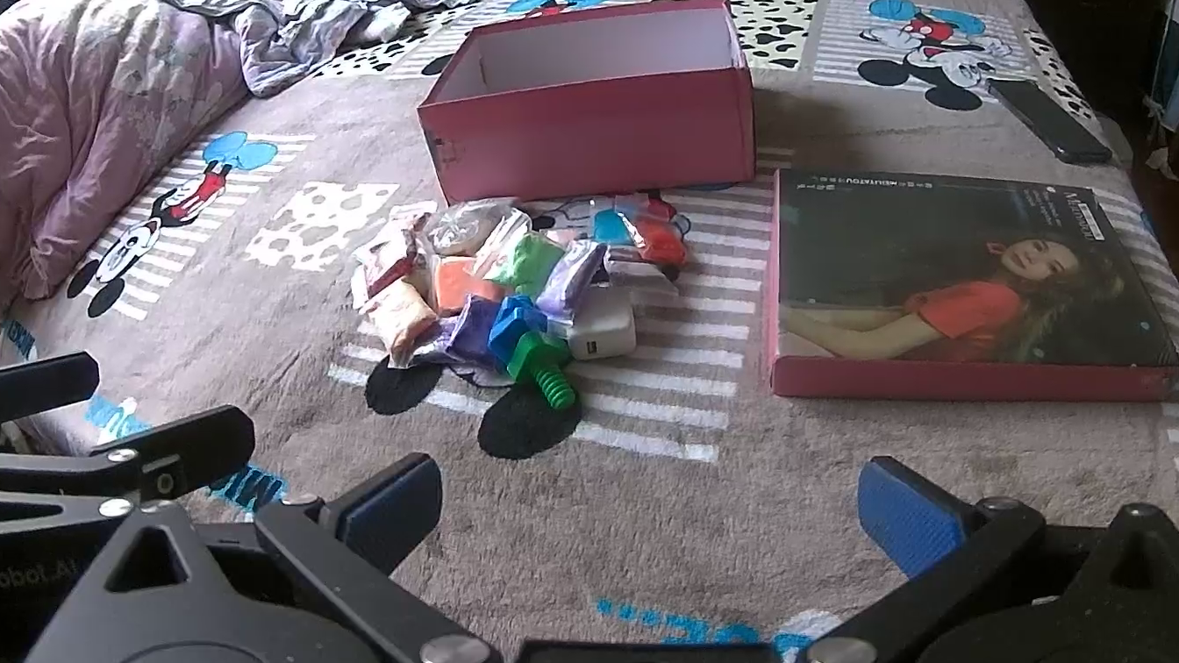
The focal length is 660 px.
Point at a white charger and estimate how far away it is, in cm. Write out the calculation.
Pixel: (603, 338)
Opposite edges: (592, 286), (605, 358)
Size in the image = sqrt((605 - 592)**2 + (358 - 286)**2) = 73 px
True size ~ 4.8 cm
Distance from the camera = focal length * true size / size in the image = 660 * 4.8 / 73 = 43.4 cm
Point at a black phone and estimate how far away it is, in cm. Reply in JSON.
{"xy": [1051, 124], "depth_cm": 58.1}
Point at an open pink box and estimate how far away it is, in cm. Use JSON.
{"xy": [595, 115], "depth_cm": 50.0}
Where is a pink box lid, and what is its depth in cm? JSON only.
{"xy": [963, 290], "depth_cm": 38.5}
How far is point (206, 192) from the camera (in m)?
0.675
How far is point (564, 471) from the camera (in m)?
0.368
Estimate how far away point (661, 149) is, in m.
0.522
